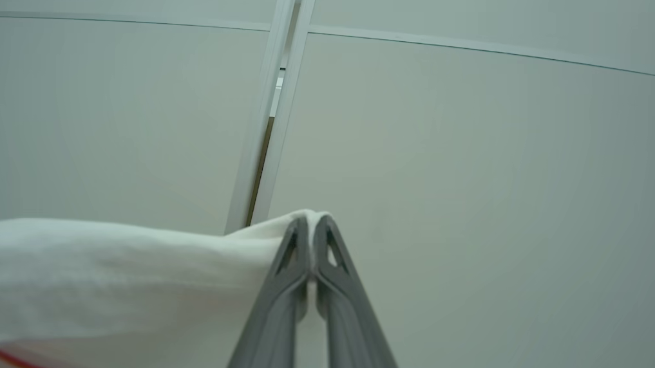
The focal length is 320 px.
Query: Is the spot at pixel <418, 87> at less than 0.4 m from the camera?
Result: no
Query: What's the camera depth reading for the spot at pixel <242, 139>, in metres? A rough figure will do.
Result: 0.58 m from the camera.
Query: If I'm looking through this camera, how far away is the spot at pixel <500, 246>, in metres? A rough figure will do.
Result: I'd estimate 0.55 m.
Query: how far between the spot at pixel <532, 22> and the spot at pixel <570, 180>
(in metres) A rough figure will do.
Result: Around 0.28 m, point to point.
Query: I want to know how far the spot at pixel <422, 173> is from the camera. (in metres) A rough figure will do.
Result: Around 0.57 m.
